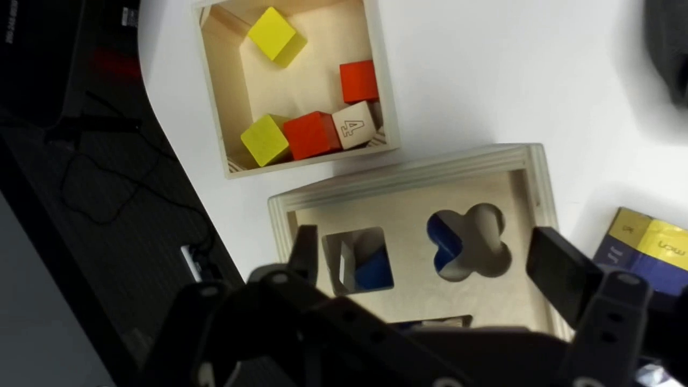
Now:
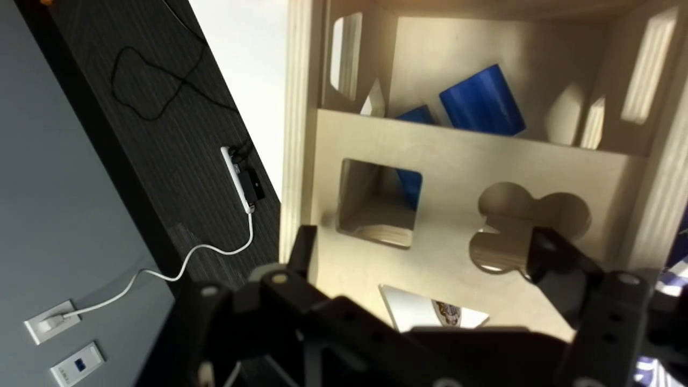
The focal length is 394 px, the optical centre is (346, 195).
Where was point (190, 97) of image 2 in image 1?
[146, 199]
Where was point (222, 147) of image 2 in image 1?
[182, 246]
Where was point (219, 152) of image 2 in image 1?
[179, 251]
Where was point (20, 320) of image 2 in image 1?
out of view
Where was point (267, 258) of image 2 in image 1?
hidden
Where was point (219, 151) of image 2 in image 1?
[179, 250]
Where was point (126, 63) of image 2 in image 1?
[77, 169]
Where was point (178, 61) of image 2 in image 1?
[133, 165]
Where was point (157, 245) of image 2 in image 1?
[111, 355]
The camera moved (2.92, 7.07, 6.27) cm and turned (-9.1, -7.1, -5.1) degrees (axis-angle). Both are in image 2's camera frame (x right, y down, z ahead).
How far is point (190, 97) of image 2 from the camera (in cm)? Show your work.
In image 1: (146, 199)
Lens distortion: small
With the camera's turn undone = (146, 199) rotated by (9.1, 7.1, 5.1) degrees = (205, 122)
Parallax in y = 122 - 97 = 25 px
Pixels from centre = 122 - 195 = -73 px
Depth = (focal length · move down - pixels from centre · move ahead) / parallax = (394 · 7.07 - (-73) · 6.27) / 25 = (2785.58 - (-457.71)) / 25 = 3243.29 / 25 = 129.7 cm
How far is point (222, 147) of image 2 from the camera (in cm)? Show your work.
In image 1: (182, 246)
Lens distortion: small
With the camera's turn undone = (182, 246) rotated by (9.1, 7.1, 5.1) degrees = (236, 170)
Parallax in y = 170 - 147 = 23 px
Pixels from centre = 170 - 195 = -25 px
Depth = (focal length · move down - pixels from centre · move ahead) / parallax = (394 · 7.07 - (-25) · 6.27) / 23 = (2785.58 - (-156.75)) / 23 = 2942.33 / 23 = 127.9 cm
